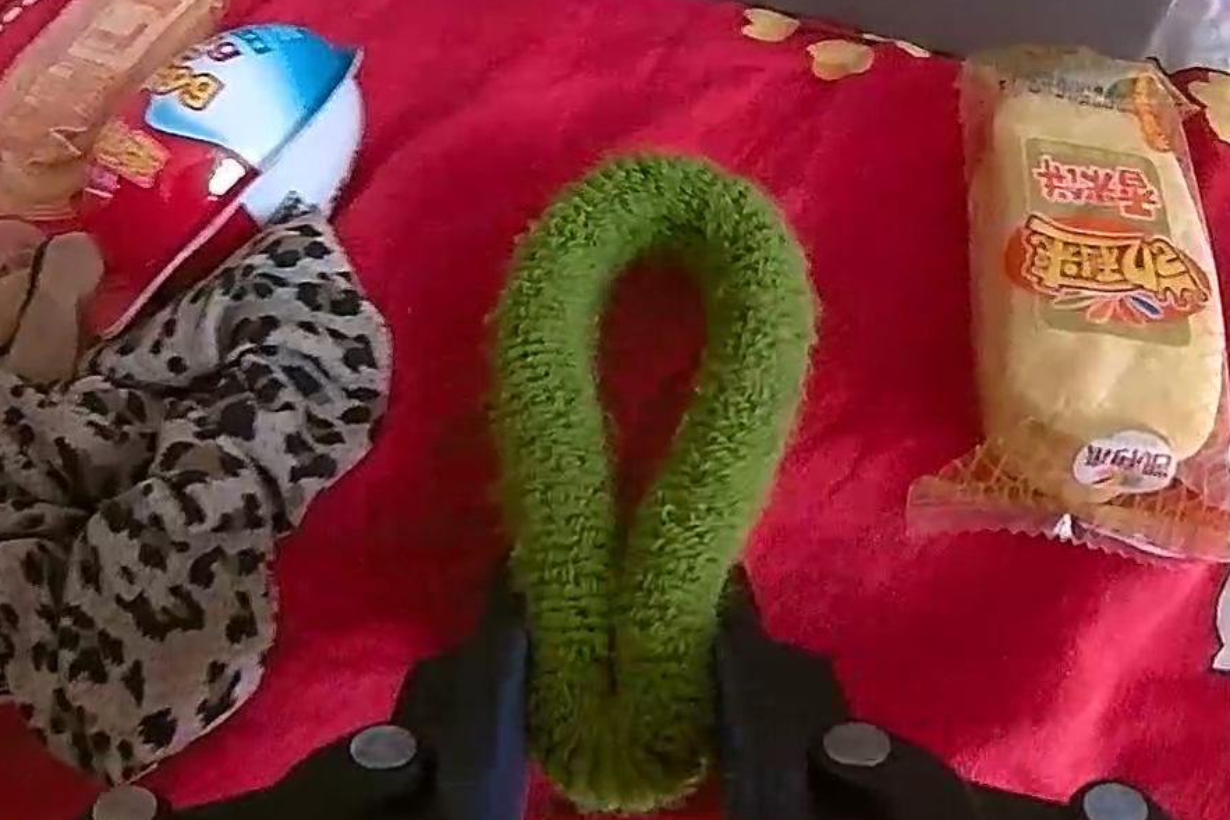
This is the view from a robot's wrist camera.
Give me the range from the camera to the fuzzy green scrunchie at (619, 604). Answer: Maybe 10.1 centimetres.
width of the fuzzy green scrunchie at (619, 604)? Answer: Something like 3.6 centimetres.
